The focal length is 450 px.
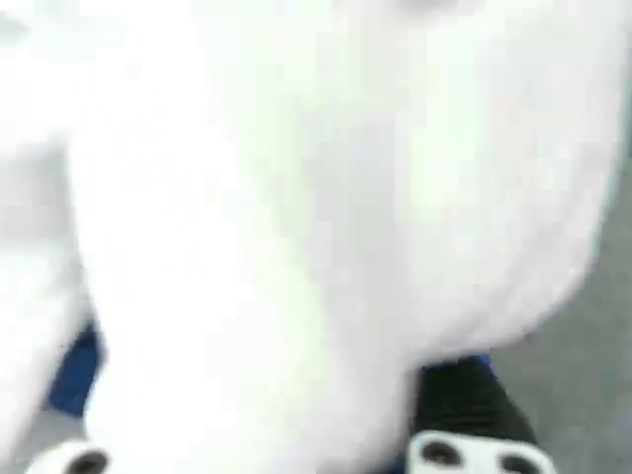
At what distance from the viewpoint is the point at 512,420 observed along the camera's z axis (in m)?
0.085

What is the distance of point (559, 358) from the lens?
13.6cm

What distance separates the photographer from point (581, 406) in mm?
139

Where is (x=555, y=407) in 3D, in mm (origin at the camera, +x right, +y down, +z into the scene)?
(77, 54, 139)

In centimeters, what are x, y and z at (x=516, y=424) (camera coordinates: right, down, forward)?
(3.9, 3.5, 8.3)

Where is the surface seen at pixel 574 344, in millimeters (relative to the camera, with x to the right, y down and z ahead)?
(80, 33, 135)

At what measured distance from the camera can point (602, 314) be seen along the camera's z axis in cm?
13.3

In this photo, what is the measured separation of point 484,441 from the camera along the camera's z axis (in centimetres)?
7.5

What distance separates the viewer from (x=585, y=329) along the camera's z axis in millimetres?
134

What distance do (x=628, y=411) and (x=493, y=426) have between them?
9.0 centimetres

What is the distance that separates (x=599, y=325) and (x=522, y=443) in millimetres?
75

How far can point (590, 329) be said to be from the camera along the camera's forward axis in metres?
0.134

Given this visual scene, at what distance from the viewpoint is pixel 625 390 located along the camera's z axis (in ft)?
0.453

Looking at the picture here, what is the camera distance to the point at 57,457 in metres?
0.071
